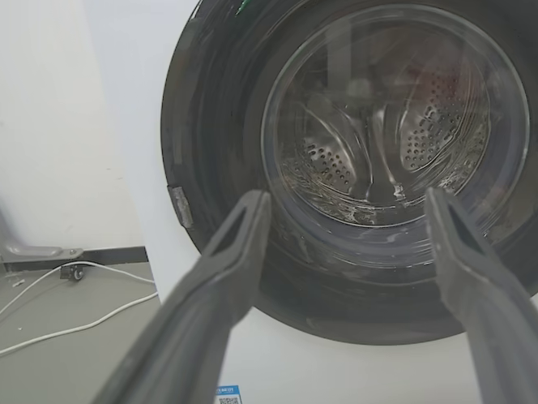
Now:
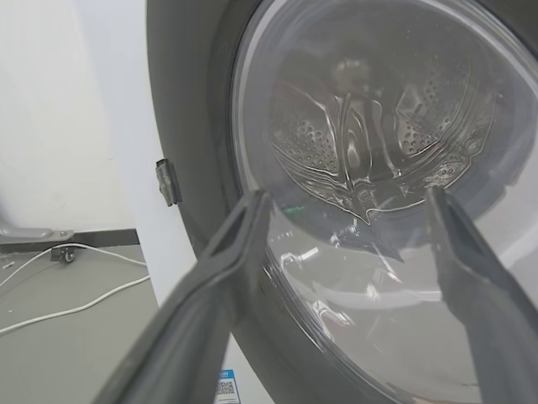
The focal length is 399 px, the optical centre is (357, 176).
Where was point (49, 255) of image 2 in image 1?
[58, 273]
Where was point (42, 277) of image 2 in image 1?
[51, 295]
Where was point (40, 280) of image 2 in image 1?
[50, 297]
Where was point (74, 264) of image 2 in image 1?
[83, 281]
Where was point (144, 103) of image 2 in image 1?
[155, 126]
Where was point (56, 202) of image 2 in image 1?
[66, 220]
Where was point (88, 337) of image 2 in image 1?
[97, 354]
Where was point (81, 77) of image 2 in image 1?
[92, 99]
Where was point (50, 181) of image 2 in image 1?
[61, 200]
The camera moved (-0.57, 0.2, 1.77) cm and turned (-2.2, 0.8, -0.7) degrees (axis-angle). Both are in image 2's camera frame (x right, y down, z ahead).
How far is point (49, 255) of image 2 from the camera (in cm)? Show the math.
Same point in image 1: (58, 273)
Lens distortion: too large to triangulate
Estimated depth ≈ 108.2 cm
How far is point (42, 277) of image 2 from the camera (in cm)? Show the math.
Same point in image 1: (51, 295)
Lens distortion: too large to triangulate
Estimated depth ≈ 100.2 cm
